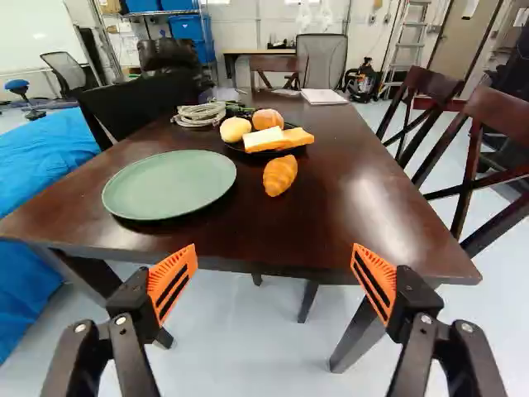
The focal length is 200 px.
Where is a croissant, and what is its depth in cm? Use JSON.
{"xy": [280, 175], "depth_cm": 38.6}
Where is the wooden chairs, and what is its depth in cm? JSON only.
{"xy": [426, 87], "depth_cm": 76.9}
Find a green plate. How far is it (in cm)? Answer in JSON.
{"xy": [169, 184], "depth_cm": 41.7}
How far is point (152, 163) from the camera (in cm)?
47.2
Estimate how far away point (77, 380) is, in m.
0.079
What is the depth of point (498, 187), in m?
1.670
